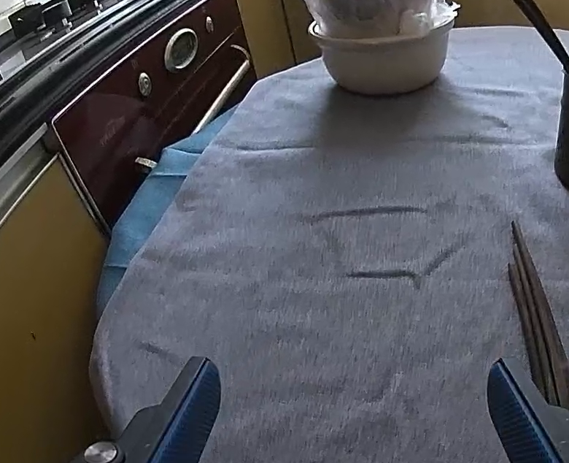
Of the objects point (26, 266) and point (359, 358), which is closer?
point (359, 358)

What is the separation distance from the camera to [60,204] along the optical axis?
1.282ft

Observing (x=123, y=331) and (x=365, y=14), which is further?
(x=365, y=14)

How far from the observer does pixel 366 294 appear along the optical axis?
30.3 centimetres

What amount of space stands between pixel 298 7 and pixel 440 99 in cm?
83.2

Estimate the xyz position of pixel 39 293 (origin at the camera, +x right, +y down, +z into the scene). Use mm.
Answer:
(-221, 52, 355)

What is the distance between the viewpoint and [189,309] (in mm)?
334

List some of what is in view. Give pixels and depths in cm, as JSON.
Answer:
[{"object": "white bowl", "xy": [384, 57], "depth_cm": 46.9}]

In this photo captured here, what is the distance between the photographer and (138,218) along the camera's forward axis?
436mm

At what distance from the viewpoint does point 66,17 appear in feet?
1.830

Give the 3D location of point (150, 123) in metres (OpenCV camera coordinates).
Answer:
(-0.173, -0.137, 0.544)

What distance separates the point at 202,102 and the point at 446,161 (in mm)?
423

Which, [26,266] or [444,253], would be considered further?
[26,266]

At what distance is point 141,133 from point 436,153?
0.345 m

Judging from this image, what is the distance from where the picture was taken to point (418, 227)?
33.9cm

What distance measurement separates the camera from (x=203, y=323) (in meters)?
0.321

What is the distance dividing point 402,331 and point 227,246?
6.68 inches

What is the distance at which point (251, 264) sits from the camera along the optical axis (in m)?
0.353
